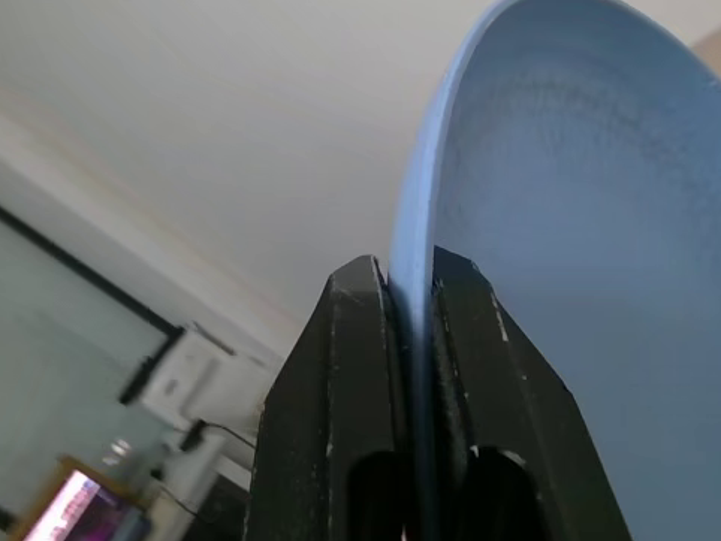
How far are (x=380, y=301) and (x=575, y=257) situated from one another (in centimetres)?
10.2

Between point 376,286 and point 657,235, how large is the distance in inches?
5.49

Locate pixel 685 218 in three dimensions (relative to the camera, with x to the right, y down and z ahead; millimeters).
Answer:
(104, -17, 192)

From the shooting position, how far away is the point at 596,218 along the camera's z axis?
0.169m

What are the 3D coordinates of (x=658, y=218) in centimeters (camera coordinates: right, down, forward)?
(9.2, -1.6, 18.6)

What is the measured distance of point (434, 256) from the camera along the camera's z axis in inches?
3.24

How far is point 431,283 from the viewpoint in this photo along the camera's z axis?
0.254ft

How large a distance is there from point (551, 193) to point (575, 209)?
11mm

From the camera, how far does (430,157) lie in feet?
0.280

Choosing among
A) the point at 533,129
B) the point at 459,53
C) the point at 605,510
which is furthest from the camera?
the point at 533,129

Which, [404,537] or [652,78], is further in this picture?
[652,78]

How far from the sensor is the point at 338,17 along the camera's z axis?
0.820m

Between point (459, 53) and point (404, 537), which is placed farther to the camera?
point (459, 53)

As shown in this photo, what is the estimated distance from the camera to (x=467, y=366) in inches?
2.66

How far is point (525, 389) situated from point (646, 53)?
0.140 m

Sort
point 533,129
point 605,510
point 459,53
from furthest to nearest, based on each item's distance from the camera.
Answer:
1. point 533,129
2. point 459,53
3. point 605,510

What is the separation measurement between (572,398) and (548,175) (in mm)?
100

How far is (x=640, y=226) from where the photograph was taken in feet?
0.593

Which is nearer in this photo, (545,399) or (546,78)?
(545,399)

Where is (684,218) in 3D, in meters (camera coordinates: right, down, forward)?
(0.103, -0.017, 0.191)

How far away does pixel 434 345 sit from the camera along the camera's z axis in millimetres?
73

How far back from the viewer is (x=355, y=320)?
72 mm
